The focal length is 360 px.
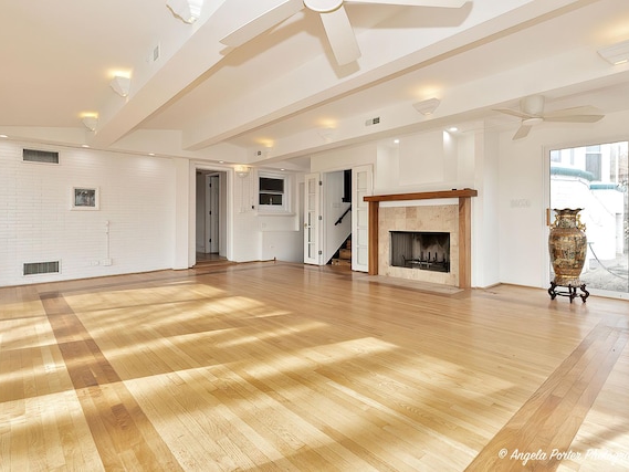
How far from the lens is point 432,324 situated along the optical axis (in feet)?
12.9

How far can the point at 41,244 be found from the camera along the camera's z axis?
640 centimetres

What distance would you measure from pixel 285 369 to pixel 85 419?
128cm

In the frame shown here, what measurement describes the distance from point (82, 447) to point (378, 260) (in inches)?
249

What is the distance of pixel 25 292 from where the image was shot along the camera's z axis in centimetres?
559

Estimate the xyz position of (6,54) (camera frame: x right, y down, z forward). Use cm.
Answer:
(-283, -166, 327)

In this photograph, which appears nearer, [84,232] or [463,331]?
[463,331]

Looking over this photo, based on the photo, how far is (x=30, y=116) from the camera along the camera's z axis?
17.7ft

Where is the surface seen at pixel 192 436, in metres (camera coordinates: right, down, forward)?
(-0.62, 1.02, 1.85)

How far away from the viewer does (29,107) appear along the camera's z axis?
16.2 feet

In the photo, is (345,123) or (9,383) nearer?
(9,383)

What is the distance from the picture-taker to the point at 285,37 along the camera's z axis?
356 centimetres

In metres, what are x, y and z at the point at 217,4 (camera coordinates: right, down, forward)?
(-0.66, -1.56, 2.44)

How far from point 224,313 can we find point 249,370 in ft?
5.82

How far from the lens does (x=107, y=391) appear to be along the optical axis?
7.63 ft

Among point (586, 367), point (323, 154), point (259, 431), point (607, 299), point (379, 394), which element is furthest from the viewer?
point (323, 154)

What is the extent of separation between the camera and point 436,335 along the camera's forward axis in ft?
11.7

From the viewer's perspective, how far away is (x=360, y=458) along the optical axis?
1699 mm

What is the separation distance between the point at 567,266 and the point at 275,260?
662cm

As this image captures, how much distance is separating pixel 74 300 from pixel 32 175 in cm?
283

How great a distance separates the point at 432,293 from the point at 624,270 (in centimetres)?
269

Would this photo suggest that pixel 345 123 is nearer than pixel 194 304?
No

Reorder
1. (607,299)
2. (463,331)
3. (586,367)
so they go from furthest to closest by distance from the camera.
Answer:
(607,299), (463,331), (586,367)
